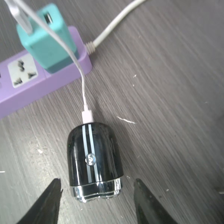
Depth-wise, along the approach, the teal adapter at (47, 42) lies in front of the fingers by sixty-one millimetres.
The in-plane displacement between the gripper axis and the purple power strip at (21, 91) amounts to ninety-seven millimetres to the left and forty-three millimetres up.
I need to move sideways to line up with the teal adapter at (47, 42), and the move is forty-nine millimetres to the left.
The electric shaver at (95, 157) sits twenty-seven millimetres from the gripper's fingertips.
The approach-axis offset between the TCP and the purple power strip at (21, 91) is eighty millimetres.
